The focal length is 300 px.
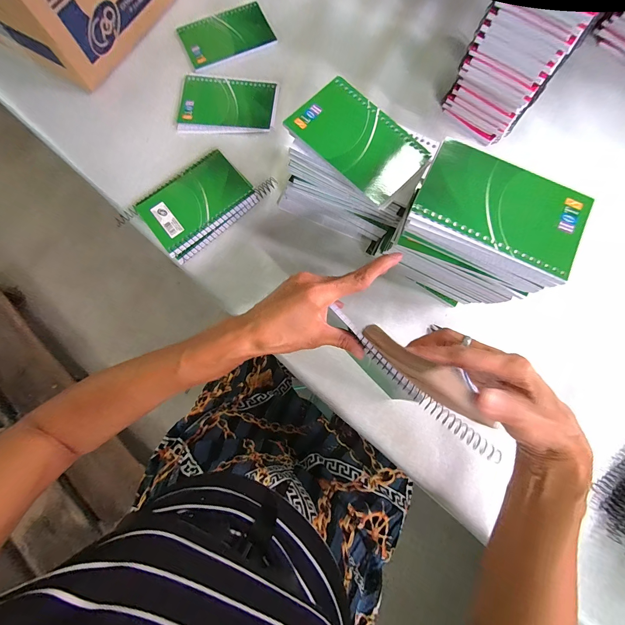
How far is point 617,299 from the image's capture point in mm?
408

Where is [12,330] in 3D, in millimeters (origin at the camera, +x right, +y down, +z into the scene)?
(-1114, 67, 1092)

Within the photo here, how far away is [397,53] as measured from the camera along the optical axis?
444mm

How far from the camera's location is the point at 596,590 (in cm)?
31.6

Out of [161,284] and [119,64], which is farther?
[161,284]

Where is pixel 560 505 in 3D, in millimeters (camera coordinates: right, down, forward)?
(197, 154, 241)

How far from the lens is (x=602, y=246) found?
41.9 centimetres

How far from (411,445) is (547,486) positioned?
4.76 inches

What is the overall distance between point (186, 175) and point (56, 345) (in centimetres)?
144.7

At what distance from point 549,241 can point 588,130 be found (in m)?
0.351

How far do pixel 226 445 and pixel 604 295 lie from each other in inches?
22.93

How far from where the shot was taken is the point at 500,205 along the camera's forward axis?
24.2 cm

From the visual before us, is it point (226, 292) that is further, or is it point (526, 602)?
point (226, 292)

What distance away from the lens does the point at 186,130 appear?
0.409 meters

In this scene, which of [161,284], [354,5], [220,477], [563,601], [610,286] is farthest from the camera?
[161,284]

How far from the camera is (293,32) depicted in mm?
445

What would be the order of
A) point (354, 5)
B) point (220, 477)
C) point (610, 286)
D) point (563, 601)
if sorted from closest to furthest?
point (563, 601)
point (220, 477)
point (610, 286)
point (354, 5)

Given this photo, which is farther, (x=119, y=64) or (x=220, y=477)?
(x=119, y=64)

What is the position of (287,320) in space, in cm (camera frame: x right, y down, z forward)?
(-2.2, 0.7, 26.0)

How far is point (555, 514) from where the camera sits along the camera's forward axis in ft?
0.797

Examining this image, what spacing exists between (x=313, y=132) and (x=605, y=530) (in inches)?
20.38

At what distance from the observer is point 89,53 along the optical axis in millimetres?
384

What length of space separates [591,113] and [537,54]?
20.9 centimetres
